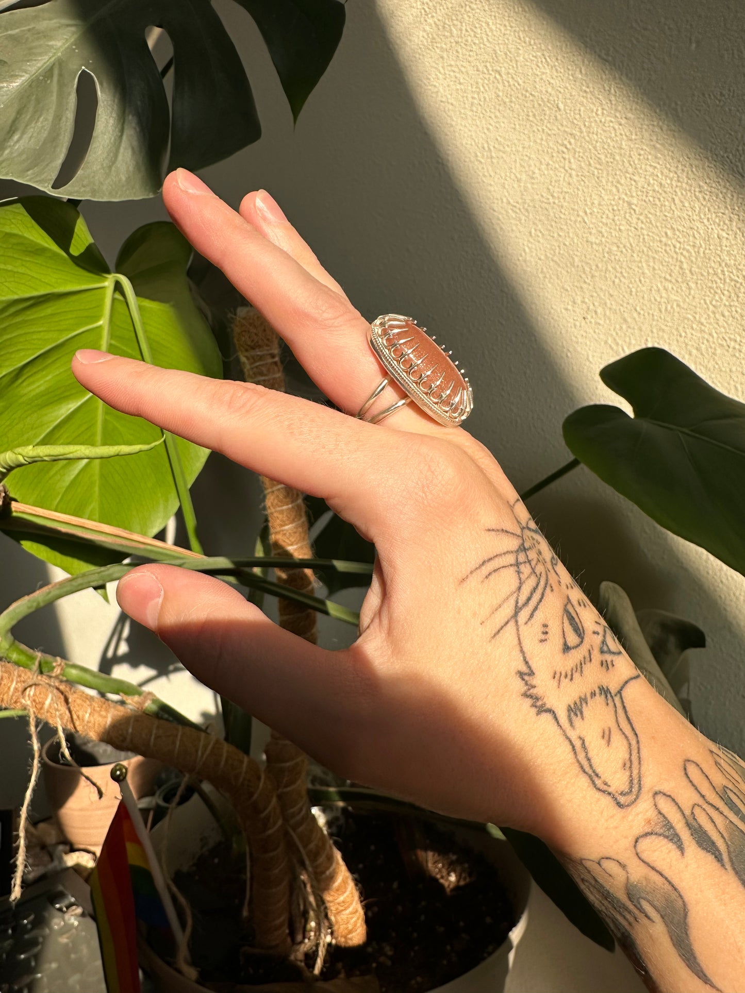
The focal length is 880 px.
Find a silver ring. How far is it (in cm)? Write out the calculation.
Position in the image: (417, 372)
Edges: (373, 322), (462, 421)
Apparent size = sqrt((462 - 373)^2 + (421 - 322)^2) = 133 px
Actual size ≈ 3.2 cm
Distance = focal length * actual size / apparent size = 880 * 3.2 / 133 = 21.2 cm
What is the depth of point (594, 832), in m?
0.190
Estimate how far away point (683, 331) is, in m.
0.308
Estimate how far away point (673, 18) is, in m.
0.284
